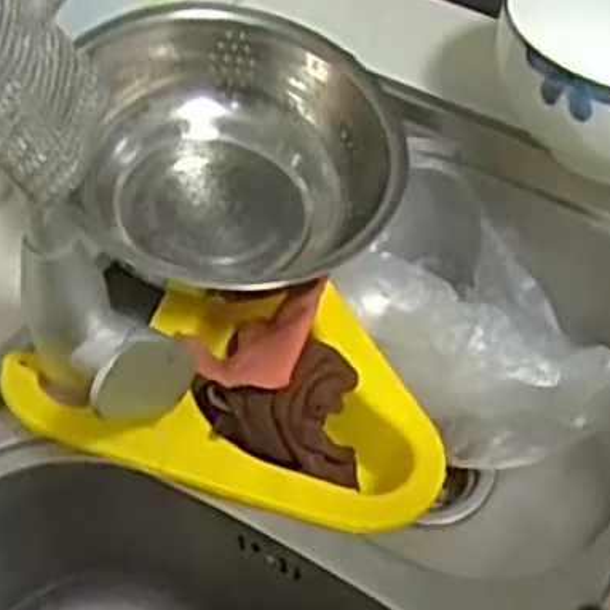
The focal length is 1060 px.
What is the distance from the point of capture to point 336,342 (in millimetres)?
662

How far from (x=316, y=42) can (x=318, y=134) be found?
6.0 centimetres

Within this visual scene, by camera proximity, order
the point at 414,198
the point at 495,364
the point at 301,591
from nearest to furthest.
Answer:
the point at 301,591 → the point at 495,364 → the point at 414,198

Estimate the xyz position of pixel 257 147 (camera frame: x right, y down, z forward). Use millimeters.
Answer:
(-32, -109, 748)

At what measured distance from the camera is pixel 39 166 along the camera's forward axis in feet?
1.173

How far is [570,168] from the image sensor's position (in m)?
0.723

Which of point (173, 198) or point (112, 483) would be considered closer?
point (112, 483)

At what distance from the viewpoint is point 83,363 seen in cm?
59.4

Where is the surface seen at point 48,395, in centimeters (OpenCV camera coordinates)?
(-14.5, 5.2, 61.1)

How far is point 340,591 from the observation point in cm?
58.4

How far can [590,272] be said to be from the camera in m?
0.763

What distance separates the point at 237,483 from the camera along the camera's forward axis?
0.600 metres

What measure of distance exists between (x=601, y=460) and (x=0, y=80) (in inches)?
23.92

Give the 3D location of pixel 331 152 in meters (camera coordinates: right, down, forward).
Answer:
(0.018, -0.103, 0.730)

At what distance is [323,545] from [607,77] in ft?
1.440

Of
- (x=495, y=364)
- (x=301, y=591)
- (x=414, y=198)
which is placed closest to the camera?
(x=301, y=591)

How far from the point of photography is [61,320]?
22.76 inches

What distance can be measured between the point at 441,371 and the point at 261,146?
0.203m

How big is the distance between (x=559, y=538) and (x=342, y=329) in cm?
30.9

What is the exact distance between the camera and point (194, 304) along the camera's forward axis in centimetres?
67.0

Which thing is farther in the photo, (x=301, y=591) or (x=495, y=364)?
(x=495, y=364)

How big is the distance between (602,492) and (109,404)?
0.417m

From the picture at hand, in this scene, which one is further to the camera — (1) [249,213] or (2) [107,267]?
(1) [249,213]
